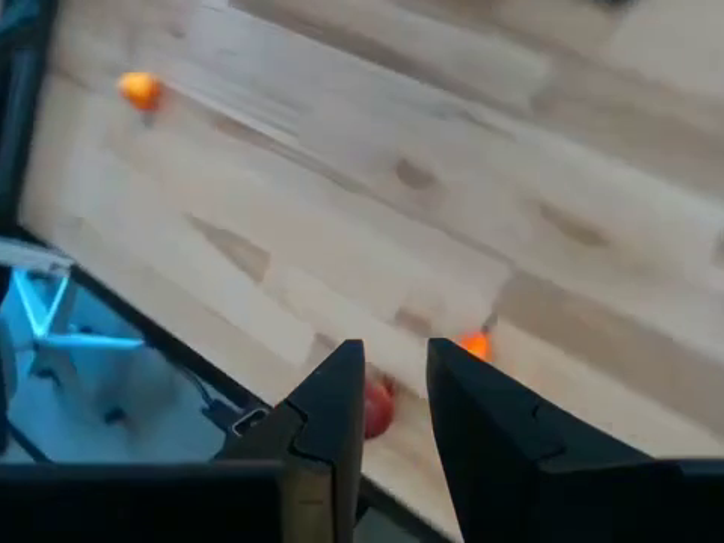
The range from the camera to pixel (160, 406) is sixty-seven inches.
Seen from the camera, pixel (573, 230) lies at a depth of thirteen inches.
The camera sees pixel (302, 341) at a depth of seventeen inches.
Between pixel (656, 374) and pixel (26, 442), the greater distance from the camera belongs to pixel (26, 442).
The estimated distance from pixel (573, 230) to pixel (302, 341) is ten inches.
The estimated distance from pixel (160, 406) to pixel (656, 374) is sixty-seven inches.
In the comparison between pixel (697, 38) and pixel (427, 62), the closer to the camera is pixel (697, 38).
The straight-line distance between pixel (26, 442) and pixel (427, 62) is ninety-six inches.
